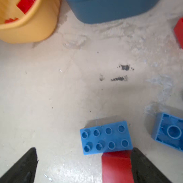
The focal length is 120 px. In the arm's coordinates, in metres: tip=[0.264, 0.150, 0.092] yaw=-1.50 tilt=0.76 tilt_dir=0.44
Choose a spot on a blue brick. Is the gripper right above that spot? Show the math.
Blue brick: at (106, 137)
Going straight down, the gripper lands at: (97, 143)
Gap right in the image ~ 0.012 m
Gap up in the image ~ 0.007 m
Image right, in the arm's axes = (cos(yaw), sin(yaw)) = (cos(-1.50), sin(-1.50)) = (0.071, -0.997)
Image up, in the arm's axes = (-sin(yaw), cos(yaw)) = (0.997, 0.071)
Move = gap right * image right + gap up * image up = 0.012 * (0.071, -0.997) + 0.007 * (0.997, 0.071) = (0.008, -0.011) m
New position = tip + move = (0.264, 0.150) + (0.008, -0.011) = (0.272, 0.139) m
Distance to move = sqrt(0.008**2 + (-0.011)**2) = 0.014 m
Lined up (within 0.02 m)? 0.014 < 0.02, so yes
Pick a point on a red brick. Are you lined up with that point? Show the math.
Red brick: at (117, 171)
Going straight down, the gripper lands at: (97, 143)
Gap right in the image ~ 0.023 m
Gap up in the image ~ -0.024 m
Image right, in the arm's axes = (cos(yaw), sin(yaw)) = (cos(-1.50), sin(-1.50)) = (0.071, -0.997)
Image up, in the arm's axes = (-sin(yaw), cos(yaw)) = (0.997, 0.071)
Move = gap right * image right + gap up * image up = 0.023 * (0.071, -0.997) + (-0.024) * (0.997, 0.071) = (-0.022, -0.025) m
New position = tip + move = (0.264, 0.150) + (-0.022, -0.025) = (0.242, 0.125) m
Distance to move = sqrt((-0.022)**2 + (-0.025)**2) = 0.033 m
Lined up (within 0.02 m)? 0.033 >= 0.02, so no
